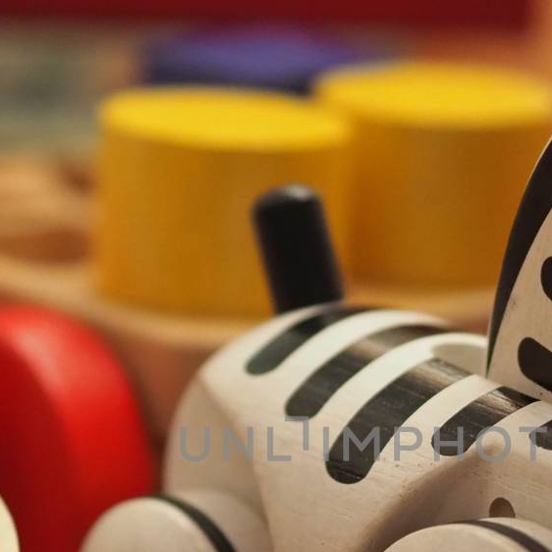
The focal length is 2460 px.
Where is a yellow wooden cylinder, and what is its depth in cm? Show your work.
Position in the image: (206, 191)
Opposite edges: (97, 272), (325, 109)
Apparent size = √((325 − 97)² + (272 − 109)²) = 280 px
Real size ≈ 4.5 cm
Distance = focal length × real size / apparent size = 2460 × 4.5 / 280 = 39.5 cm
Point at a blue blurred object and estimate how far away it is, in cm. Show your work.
Position in the image: (250, 59)
Opposite edges: (143, 61), (387, 52)
Apparent size = √((387 − 143)² + (61 − 52)²) = 244 px
Real size ≈ 5.4 cm
Distance = focal length × real size / apparent size = 2460 × 5.4 / 244 = 54.4 cm
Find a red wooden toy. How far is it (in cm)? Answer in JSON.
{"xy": [47, 433], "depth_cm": 38.0}
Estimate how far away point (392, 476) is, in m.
0.304
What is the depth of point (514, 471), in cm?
29.8
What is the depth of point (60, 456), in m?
0.379
